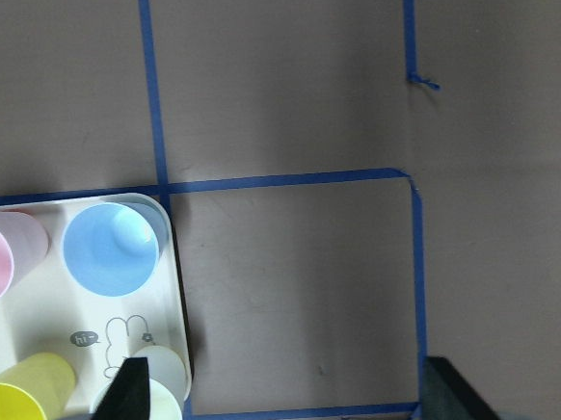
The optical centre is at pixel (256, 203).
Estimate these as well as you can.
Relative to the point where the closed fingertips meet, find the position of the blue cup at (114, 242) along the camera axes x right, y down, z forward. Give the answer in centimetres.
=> (-13.9, -2.4, 23.9)
